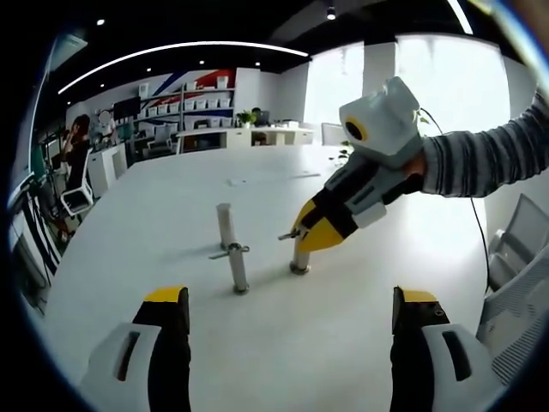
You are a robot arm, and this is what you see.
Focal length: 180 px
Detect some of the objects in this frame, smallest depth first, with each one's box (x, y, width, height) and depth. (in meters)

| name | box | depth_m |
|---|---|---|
| metal cylinder post | [227, 243, 22, 51] | 0.156 |
| metal cylinder post | [290, 236, 21, 39] | 0.212 |
| metal cylinder post | [216, 203, 20, 47] | 0.226 |
| white mesh chair | [321, 123, 26, 23] | 1.636 |
| green potted plant | [236, 111, 20, 18] | 2.932 |
| white storage bin | [169, 102, 10, 11] | 3.551 |
| white storage bin | [184, 100, 11, 11] | 3.688 |
| white storage bin | [196, 100, 11, 10] | 3.810 |
| white storage bin | [216, 76, 13, 13] | 3.903 |
| white storage bin | [209, 118, 11, 10] | 4.256 |
| white storage bin | [220, 118, 12, 10] | 4.385 |

